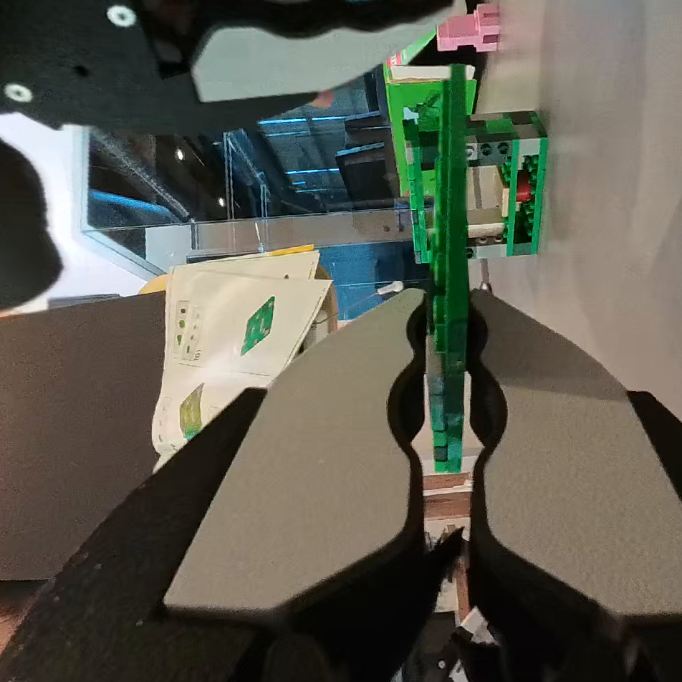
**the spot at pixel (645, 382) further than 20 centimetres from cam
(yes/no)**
no

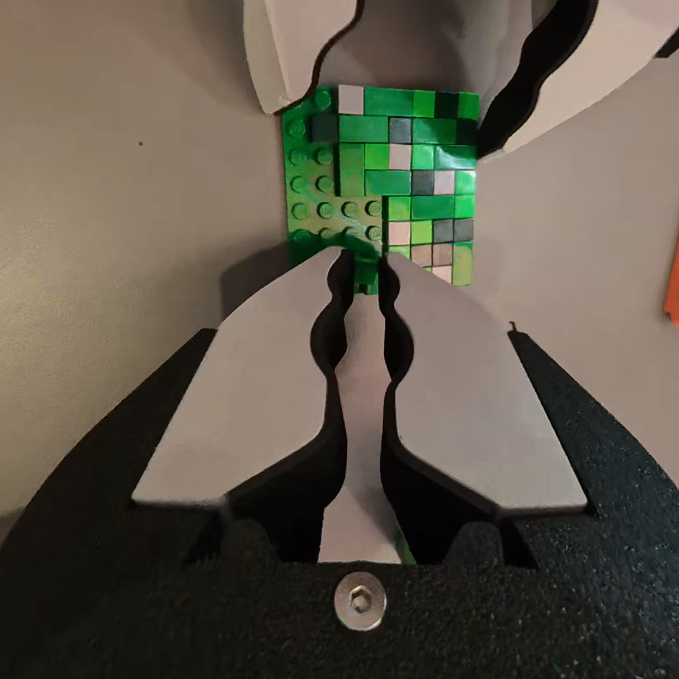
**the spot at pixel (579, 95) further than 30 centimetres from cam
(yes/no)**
no

